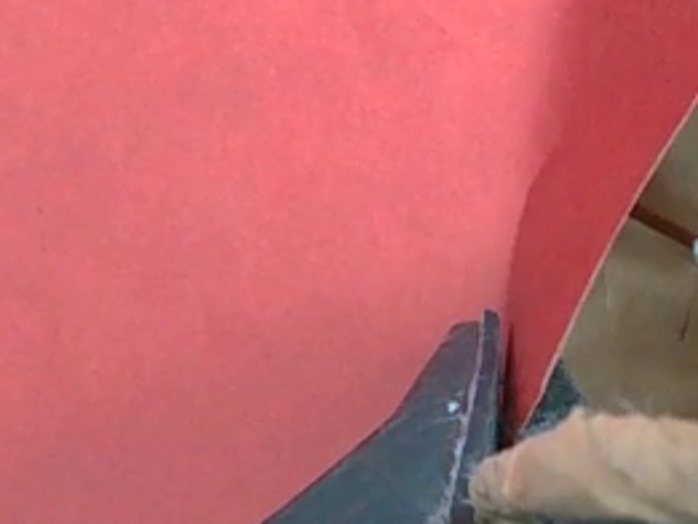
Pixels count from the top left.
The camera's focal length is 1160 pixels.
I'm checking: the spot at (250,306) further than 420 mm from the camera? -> No
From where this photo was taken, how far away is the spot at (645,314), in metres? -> 0.281 m
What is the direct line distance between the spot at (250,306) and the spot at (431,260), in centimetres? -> 3.0 cm
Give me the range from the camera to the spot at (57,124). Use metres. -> 0.194 m
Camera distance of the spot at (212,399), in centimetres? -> 17.8 cm
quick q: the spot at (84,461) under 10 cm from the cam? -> No
